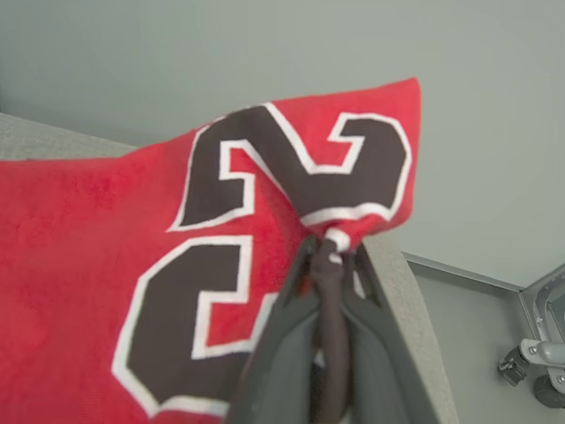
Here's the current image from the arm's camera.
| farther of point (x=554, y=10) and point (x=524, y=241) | point (x=524, y=241) |
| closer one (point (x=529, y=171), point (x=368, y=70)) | point (x=368, y=70) |
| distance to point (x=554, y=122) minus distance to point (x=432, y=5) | 10.0 cm |
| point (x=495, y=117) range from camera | 49.3 cm |
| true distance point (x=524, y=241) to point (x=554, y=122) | 27.6 cm |
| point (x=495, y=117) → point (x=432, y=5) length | 18.5 cm |
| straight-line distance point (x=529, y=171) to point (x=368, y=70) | 31.6 cm |
